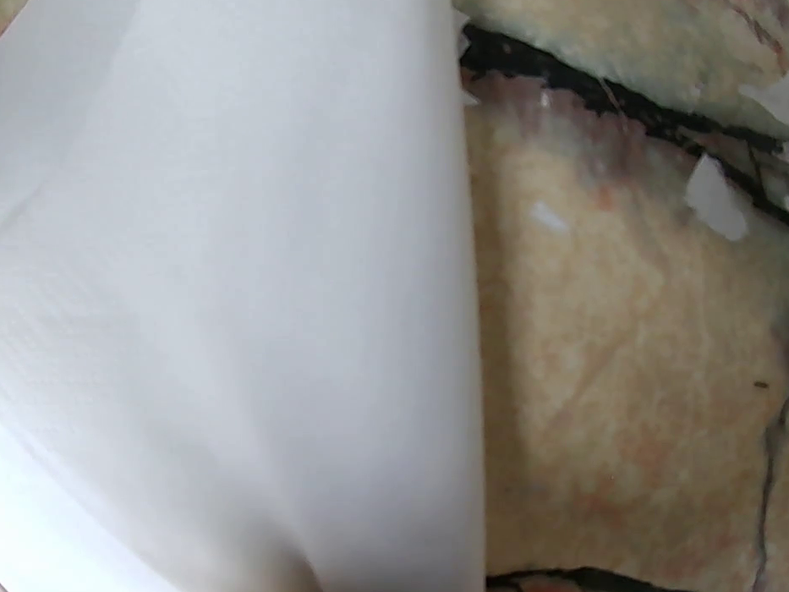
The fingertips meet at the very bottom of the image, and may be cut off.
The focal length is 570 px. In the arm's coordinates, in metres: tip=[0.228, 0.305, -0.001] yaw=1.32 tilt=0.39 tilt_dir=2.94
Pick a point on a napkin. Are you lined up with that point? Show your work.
Napkin: pixel (211, 317)
Where the gripper would land: (425, 578)
Error right in the picture ≈ -0.032 m
Error up in the picture ≈ 0.047 m
Picture right, in the arm's axes = (cos(yaw), sin(yaw)) = (cos(1.32), sin(1.32)) = (0.248, 0.969)
Picture up, in the arm's axes = (-sin(yaw), cos(yaw)) = (-0.969, 0.248)
Move = error right × picture right + error up × picture up = -0.032 × (0.248, 0.969) + 0.047 × (-0.969, 0.248) = (-0.053, -0.019) m
Goal = tip + move = (0.228, 0.305) + (-0.053, -0.019) = (0.175, 0.286) m
Distance to move = √((-0.053)² + (-0.019)²) = 0.056 m
Lined up (within 0.02 m)? 0.056 ≥ 0.02, so no
